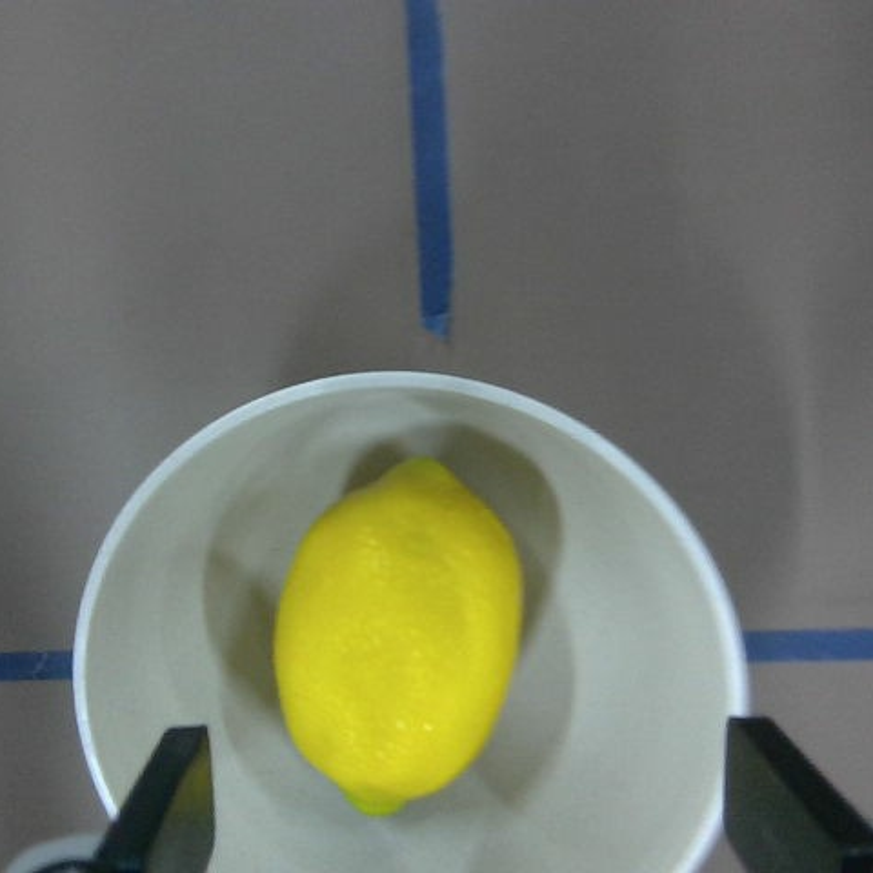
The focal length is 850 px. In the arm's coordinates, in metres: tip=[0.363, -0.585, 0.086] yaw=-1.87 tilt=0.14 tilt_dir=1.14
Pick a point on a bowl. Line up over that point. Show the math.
Bowl: at (597, 773)
Where the gripper would land: (474, 667)
Gap right in the image ≈ 0.031 m
Gap up in the image ≈ -0.039 m
Image right, in the arm's axes = (cos(yaw), sin(yaw)) = (cos(-1.87), sin(-1.87)) = (-0.295, -0.956)
Image up, in the arm's axes = (-sin(yaw), cos(yaw)) = (0.956, -0.295)
Move = gap right × image right + gap up × image up = 0.031 × (-0.295, -0.956) + (-0.039) × (0.956, -0.295) = (-0.046, -0.018) m
Target = tip + move = (0.363, -0.585) + (-0.046, -0.018) = (0.317, -0.603) m
Length of the move = √((-0.046)² + (-0.018)²) = 0.049 m
Lined up before the move (within 0.02 m)? 0.049 ≥ 0.02, so no
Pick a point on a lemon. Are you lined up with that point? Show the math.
Lemon: at (399, 622)
Where the gripper would land: (474, 667)
Gap right in the image ≈ -0.017 m
Gap up in the image ≈ 0.011 m
Image right, in the arm's axes = (cos(yaw), sin(yaw)) = (cos(-1.87), sin(-1.87)) = (-0.295, -0.956)
Image up, in the arm's axes = (-sin(yaw), cos(yaw)) = (0.956, -0.295)
Move = gap right × image right + gap up × image up = -0.017 × (-0.295, -0.956) + 0.011 × (0.956, -0.295) = (0.016, 0.013) m
Target = tip + move = (0.363, -0.585) + (0.016, 0.013) = (0.379, -0.572) m
Length of the move = √(0.016² + 0.013²) = 0.021 m
Lined up (within 0.02 m)? 0.021 ≥ 0.02, so no
